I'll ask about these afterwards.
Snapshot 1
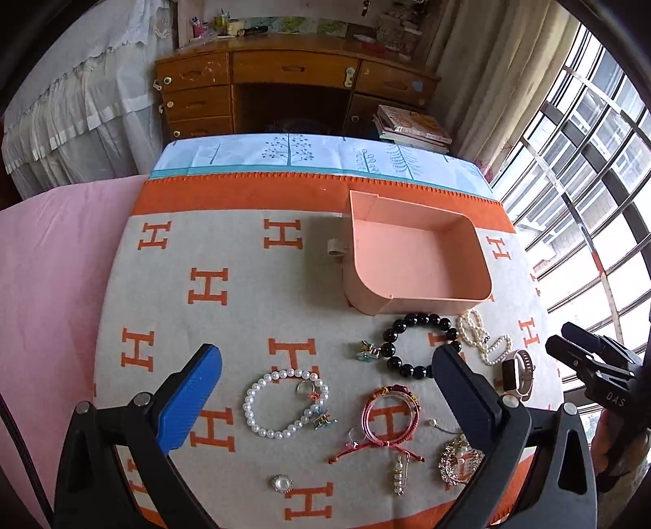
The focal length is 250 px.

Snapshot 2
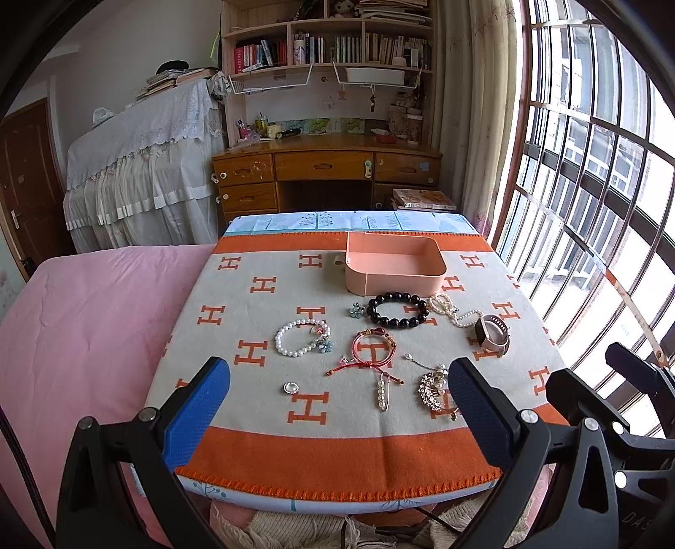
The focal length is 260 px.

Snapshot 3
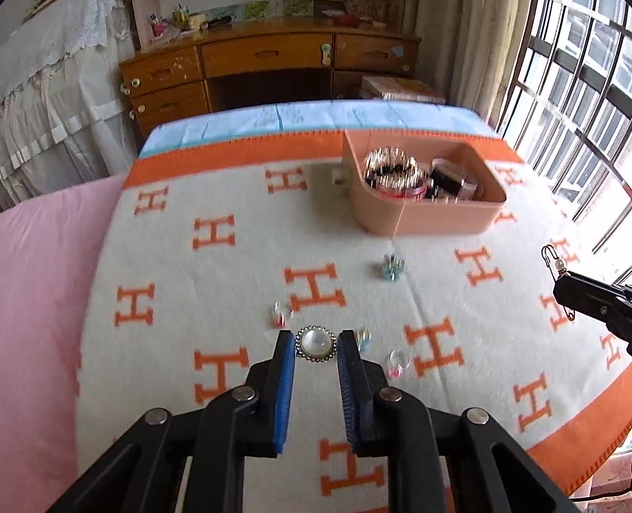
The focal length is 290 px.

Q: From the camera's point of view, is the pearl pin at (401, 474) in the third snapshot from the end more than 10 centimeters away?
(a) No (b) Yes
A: b
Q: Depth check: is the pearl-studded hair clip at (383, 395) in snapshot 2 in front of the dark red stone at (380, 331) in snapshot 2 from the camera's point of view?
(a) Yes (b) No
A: a
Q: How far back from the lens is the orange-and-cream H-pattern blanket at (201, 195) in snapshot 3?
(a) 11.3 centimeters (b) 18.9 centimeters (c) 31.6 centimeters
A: c
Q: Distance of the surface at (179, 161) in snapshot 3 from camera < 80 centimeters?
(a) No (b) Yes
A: b
